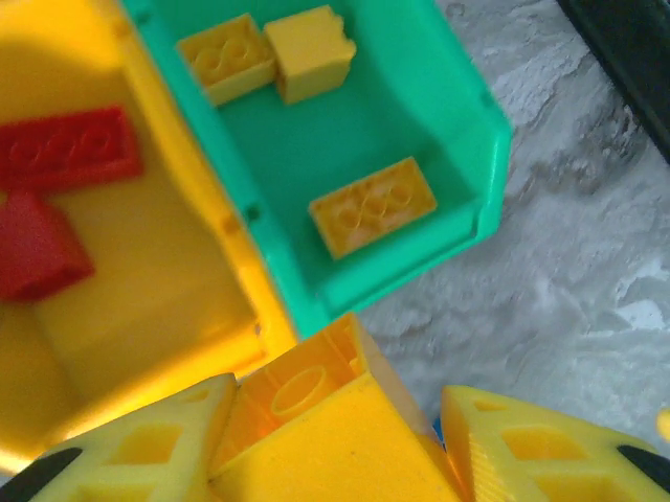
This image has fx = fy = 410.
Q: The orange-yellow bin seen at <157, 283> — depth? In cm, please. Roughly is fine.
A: 22cm
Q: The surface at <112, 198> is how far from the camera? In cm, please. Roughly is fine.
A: 22cm
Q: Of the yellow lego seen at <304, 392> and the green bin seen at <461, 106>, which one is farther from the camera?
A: the green bin
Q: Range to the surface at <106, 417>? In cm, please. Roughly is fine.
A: 17cm
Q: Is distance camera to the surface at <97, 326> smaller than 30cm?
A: yes
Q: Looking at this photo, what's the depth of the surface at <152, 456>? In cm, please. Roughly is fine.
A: 7cm
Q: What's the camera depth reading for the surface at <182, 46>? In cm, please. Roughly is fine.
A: 21cm
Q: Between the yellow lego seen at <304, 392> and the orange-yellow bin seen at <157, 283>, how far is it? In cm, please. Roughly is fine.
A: 17cm
